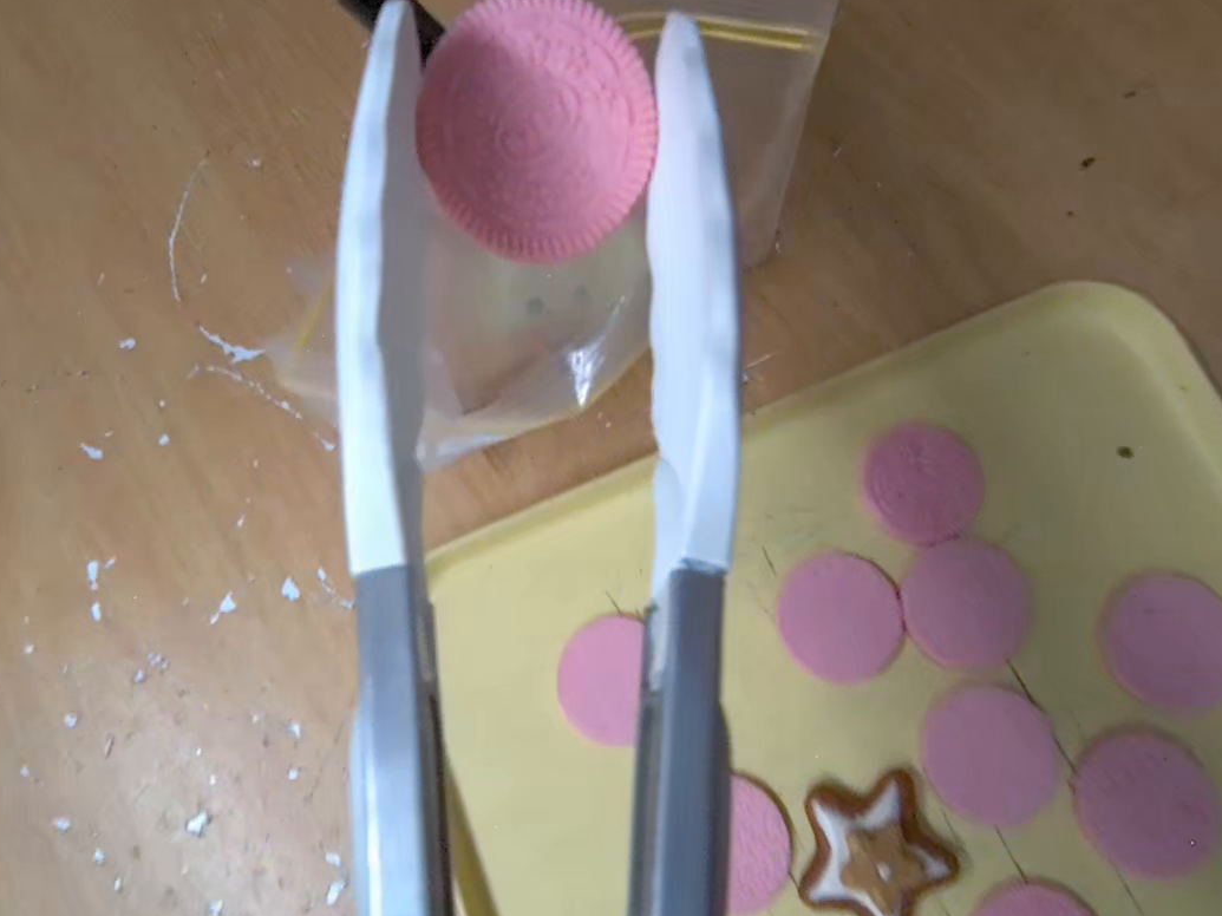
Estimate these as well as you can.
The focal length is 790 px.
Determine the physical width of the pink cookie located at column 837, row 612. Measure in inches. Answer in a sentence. The real-world width of the pink cookie located at column 837, row 612 is close to 1.7 inches.
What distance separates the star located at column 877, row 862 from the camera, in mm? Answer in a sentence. The star located at column 877, row 862 lies at roughly 263 millimeters from the camera.
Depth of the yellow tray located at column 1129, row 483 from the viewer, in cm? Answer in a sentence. The distance from the camera to the yellow tray located at column 1129, row 483 is 28.3 centimeters.
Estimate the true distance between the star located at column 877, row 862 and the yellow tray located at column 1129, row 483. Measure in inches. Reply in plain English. Straight-line distance, the star located at column 877, row 862 to the yellow tray located at column 1129, row 483: 6.1 inches.
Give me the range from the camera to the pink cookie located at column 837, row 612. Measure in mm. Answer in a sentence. The pink cookie located at column 837, row 612 appears at a camera distance of 282 millimeters.
